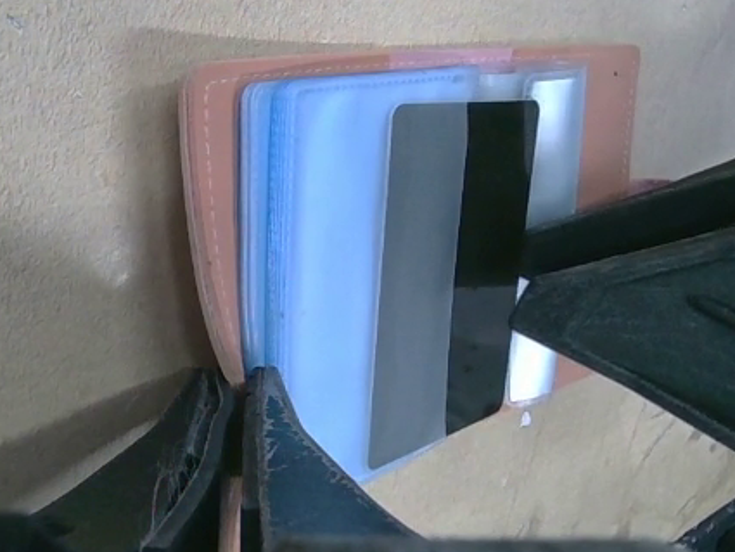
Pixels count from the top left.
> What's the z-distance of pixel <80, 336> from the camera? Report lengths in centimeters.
13.1
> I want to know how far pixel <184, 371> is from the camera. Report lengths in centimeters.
14.8
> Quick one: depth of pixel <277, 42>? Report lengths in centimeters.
14.4
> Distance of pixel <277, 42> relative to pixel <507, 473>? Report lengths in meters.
0.160
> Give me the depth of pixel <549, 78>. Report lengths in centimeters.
19.4
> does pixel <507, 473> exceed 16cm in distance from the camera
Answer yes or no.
Yes.
